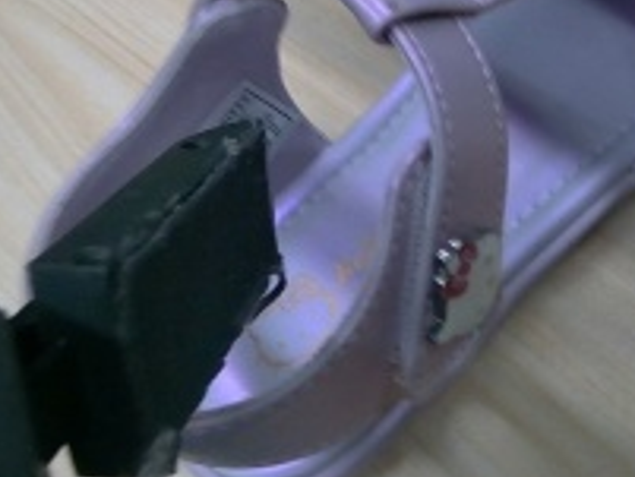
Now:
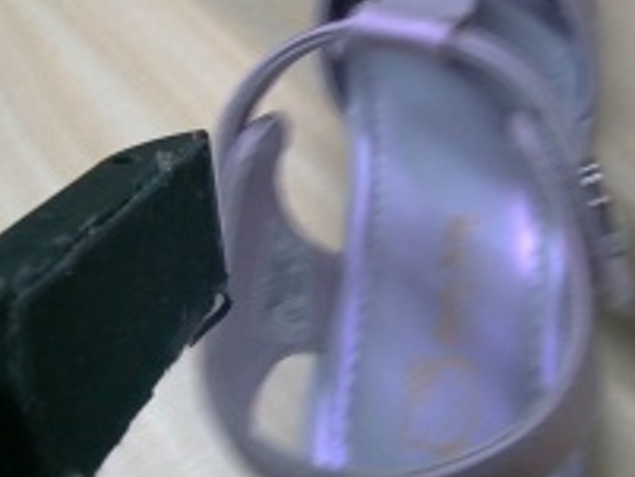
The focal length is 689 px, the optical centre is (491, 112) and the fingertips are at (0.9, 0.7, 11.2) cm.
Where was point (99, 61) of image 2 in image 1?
[126, 84]
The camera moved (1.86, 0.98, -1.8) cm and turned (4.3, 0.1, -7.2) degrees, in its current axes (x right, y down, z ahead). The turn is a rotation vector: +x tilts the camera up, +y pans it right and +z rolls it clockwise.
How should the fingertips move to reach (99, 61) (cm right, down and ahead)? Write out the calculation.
In image 1: (126, 84)
Lens distortion: small
Without the rotation = (126, 84) rotated by (-4.3, -0.1, 7.2) degrees = (129, 90)
Parallax in x = 129 − 99 = 30 px
Pixels from centre = 129 − 491 = -362 px
Depth = (focal length × move right − pixels from centre × move ahead) / parallax = (689 × 1.86 − (-362) × (-1.8)) / 30 = (1281.54 − 651.6) / 30 = 629.94 / 30 = 21.0 cm
Right of the camera = (x − centre x) × depth / focal length = (99 − 491) × 21.0 / 689 = -11.9 cm
Down from the camera = (y − centre y) × depth / focal length = (61 − 112) × 21.0 / 689 = -1.6 cm
From the fingertips = (right, down, depth) − fingertips = (-11.9, -1.6, 21.0) − (0.9, 0.7, 11.2) = (-12.8, -2.3, 9.8) cm
If I closed now, would that point be between the fingertips? no
